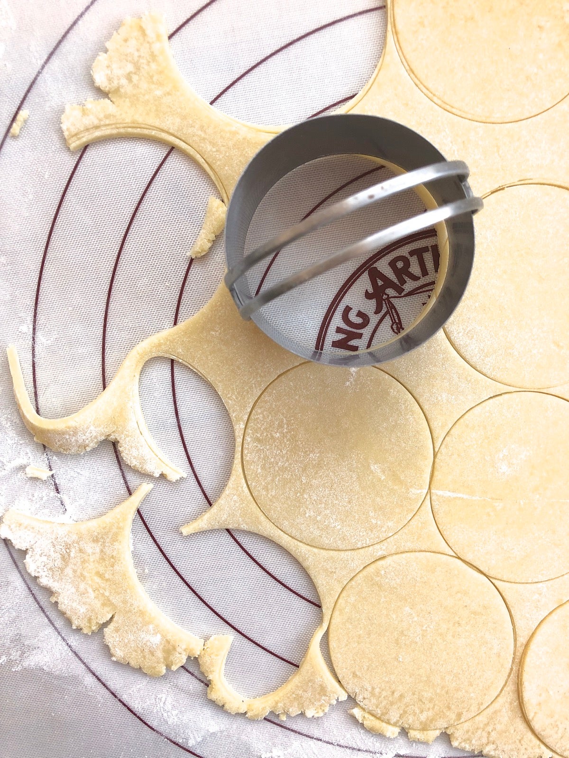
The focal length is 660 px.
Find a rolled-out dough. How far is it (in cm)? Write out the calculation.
Pixel: (337, 455)
Endpoints: (252, 411), (423, 498)
Size in pixels = sqrt((423 - 252)^2 + (498 - 411)^2) = 192 px
Actual size ≈ 6.5 cm
Distance from the camera = focal length * actual size / size in pixels = 660 * 6.5 / 192 = 22.3 cm
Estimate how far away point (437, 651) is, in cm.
22.4
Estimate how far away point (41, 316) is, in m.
0.226
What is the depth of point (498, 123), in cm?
21.3
